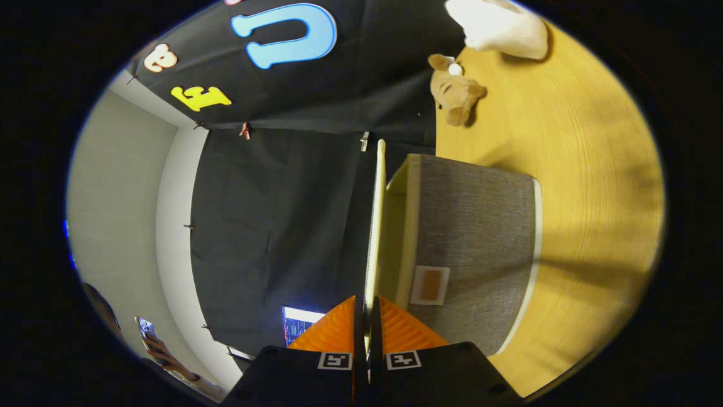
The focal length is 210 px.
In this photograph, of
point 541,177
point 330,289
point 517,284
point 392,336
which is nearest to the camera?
point 392,336

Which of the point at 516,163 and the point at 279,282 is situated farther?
the point at 279,282

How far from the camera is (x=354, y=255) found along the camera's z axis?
1.003 metres

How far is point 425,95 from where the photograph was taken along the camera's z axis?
0.679m

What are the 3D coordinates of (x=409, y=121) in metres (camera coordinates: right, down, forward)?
(0.223, -0.453, 0.895)

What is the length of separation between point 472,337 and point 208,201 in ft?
5.108

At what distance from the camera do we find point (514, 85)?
0.658ft

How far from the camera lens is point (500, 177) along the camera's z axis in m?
0.172

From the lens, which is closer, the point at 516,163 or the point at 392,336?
the point at 392,336

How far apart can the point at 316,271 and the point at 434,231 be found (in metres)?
0.985

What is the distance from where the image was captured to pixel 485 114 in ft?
1.014

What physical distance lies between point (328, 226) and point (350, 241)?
14.4 centimetres

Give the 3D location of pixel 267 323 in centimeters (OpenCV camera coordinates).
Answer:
(-60.0, 84.4, 98.7)

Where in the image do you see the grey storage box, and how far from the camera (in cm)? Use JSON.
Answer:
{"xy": [470, 242], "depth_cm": 15.8}

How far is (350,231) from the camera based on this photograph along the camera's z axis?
101.6cm

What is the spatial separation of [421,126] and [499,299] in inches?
36.22

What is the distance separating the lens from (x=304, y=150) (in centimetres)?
108.8

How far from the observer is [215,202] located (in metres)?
1.138
